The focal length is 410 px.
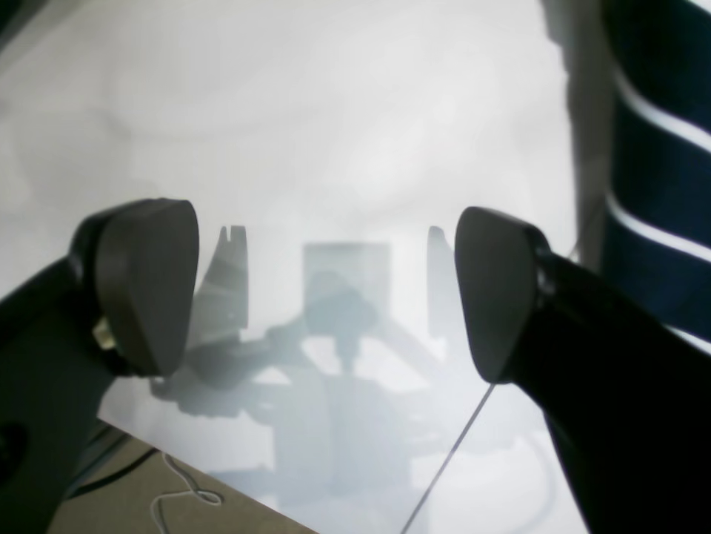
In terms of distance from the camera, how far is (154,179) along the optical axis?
0.563 feet

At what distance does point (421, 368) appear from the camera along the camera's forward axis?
176 mm

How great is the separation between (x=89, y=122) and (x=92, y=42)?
32 mm

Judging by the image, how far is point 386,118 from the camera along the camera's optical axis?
0.15 m

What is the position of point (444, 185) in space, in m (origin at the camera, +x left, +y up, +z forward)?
(-0.034, 0.031, 0.158)

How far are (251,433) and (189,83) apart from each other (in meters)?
0.16

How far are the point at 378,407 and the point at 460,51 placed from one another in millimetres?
146

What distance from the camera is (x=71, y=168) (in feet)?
0.57

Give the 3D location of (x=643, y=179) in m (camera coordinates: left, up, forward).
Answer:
(-0.099, 0.030, 0.148)

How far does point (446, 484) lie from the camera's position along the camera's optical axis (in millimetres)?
188

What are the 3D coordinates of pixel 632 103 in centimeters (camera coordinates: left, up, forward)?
(-9.2, 5.4, 14.3)

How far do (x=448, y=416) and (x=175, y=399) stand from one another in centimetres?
13.1

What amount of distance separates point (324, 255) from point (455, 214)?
5.5 centimetres

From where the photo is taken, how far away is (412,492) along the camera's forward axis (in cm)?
19.1

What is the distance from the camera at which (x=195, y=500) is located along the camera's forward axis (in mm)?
1052

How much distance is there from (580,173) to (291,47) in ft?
0.38

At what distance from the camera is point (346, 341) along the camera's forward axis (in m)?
0.18

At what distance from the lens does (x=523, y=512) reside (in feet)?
0.61
